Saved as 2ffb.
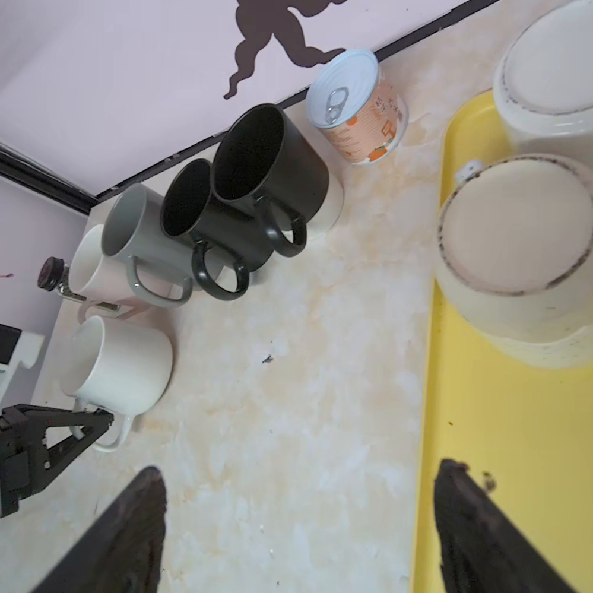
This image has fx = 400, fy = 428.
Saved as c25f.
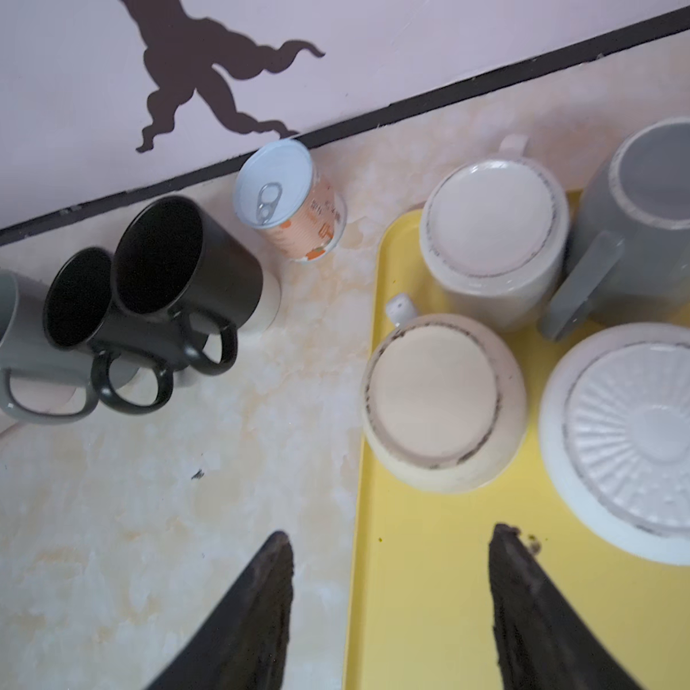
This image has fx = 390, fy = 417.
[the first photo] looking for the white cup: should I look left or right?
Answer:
Left
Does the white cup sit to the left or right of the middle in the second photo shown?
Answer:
Right
